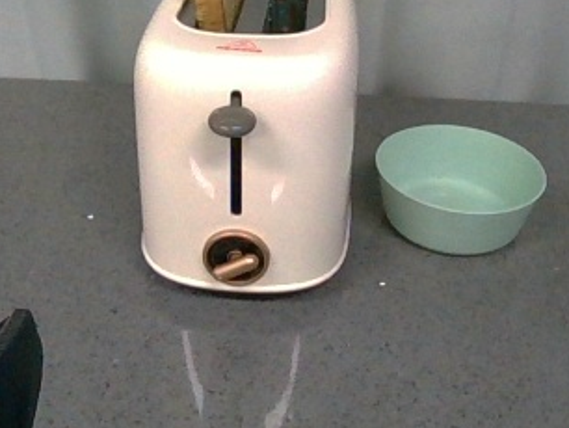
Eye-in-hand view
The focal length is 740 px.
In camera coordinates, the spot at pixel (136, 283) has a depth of 19.1 inches.
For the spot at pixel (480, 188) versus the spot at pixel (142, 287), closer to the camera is the spot at pixel (142, 287).
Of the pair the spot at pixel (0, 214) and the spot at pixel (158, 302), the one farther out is the spot at pixel (0, 214).
